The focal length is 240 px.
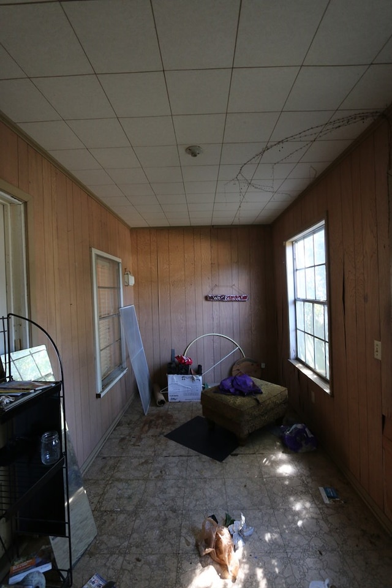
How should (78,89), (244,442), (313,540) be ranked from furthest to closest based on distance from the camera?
(244,442)
(313,540)
(78,89)

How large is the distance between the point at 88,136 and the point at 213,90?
0.86 meters

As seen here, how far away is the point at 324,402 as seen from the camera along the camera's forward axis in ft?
7.67

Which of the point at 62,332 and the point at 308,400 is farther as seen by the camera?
the point at 308,400

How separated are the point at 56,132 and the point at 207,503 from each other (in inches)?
108

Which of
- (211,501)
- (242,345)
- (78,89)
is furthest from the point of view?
(242,345)

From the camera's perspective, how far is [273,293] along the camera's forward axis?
3.88 metres

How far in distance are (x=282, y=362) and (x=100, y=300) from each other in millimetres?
2659

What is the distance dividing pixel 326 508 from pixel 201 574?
966mm

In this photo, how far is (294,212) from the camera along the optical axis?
9.73ft

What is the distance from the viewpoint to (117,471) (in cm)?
213

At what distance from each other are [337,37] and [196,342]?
11.5ft

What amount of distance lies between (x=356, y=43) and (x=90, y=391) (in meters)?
2.92

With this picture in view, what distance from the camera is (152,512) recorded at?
171cm

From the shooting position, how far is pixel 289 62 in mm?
1109

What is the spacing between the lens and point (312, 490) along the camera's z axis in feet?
6.13

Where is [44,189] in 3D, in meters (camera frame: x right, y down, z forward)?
(-1.10, -0.76, 1.76)

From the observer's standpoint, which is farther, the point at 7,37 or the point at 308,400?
the point at 308,400

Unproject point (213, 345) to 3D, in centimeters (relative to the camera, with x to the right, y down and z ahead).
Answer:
(28, 84, 392)

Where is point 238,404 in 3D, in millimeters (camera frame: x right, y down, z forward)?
(420, 1090, 2393)

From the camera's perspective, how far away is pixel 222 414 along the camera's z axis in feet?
8.21

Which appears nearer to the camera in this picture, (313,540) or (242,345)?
(313,540)

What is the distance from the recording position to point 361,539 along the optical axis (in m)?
1.49
